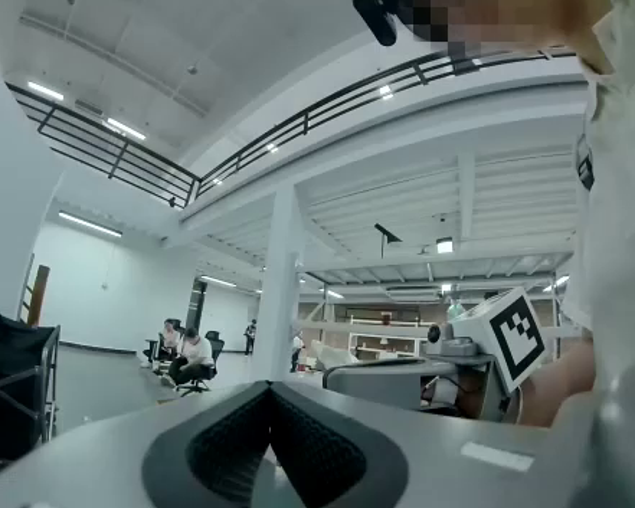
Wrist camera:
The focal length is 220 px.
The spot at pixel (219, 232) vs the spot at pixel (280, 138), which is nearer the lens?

the spot at pixel (280, 138)

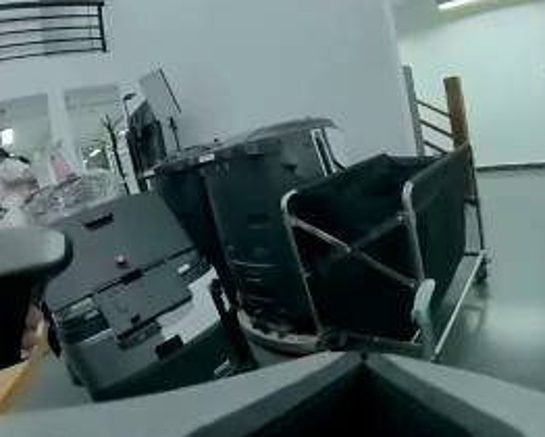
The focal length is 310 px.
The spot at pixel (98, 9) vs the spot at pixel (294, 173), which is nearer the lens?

the spot at pixel (294, 173)

